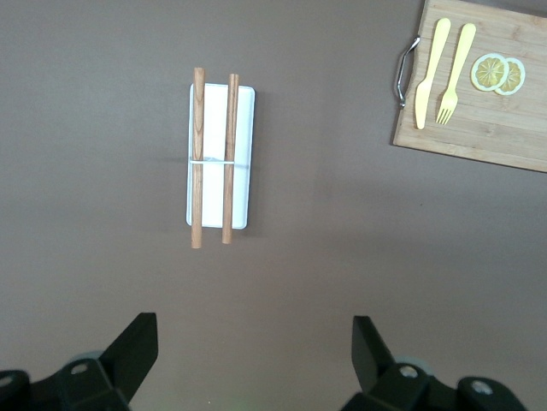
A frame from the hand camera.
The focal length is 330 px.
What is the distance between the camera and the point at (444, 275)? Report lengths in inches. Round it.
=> Maybe 25 inches.
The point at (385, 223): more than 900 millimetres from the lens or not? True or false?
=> false
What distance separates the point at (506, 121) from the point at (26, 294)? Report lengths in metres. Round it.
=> The distance is about 0.90 metres.
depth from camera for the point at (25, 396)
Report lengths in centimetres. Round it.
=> Looks like 10 centimetres.
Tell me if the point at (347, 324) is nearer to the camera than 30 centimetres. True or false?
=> false
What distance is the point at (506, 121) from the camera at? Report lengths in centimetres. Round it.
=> Approximately 57 centimetres.
